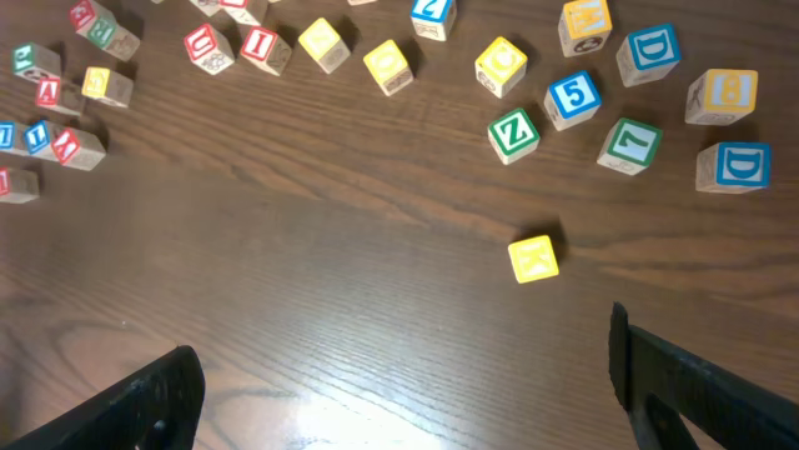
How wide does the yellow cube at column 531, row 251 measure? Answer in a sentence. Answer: In reality, the yellow cube at column 531, row 251 is 31mm wide.
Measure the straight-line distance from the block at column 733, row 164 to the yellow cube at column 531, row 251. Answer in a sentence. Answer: The vector from the block at column 733, row 164 to the yellow cube at column 531, row 251 has a length of 148mm.
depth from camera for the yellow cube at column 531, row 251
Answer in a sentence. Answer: In camera coordinates, the yellow cube at column 531, row 251 has a depth of 303mm.
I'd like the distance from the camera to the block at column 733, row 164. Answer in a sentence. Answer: The photo places the block at column 733, row 164 at a depth of 277mm.
